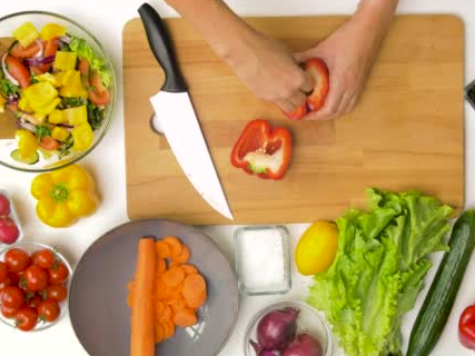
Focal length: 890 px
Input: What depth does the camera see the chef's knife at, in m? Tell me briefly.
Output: That's 1.2 m.
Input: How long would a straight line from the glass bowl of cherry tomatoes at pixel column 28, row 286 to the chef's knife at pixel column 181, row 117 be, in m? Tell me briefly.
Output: approx 0.3 m
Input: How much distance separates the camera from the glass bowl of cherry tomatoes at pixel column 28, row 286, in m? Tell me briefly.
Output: It's about 1.2 m away.
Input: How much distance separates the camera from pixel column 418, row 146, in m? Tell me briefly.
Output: Somewhere near 1.3 m.
